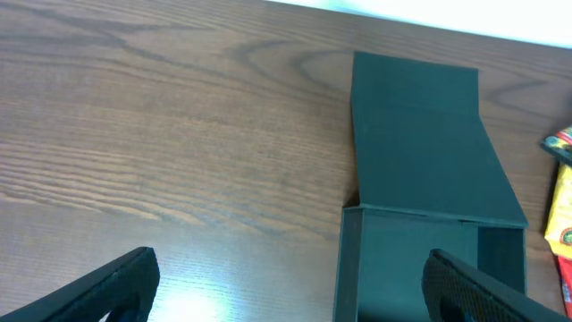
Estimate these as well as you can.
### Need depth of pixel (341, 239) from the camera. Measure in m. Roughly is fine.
0.40

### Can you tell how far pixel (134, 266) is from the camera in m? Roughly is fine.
0.08

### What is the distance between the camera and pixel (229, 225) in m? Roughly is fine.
0.39

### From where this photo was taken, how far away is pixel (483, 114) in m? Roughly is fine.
0.45

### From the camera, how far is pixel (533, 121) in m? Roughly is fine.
0.45

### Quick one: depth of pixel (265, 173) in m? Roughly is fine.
0.41

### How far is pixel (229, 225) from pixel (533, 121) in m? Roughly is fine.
0.49

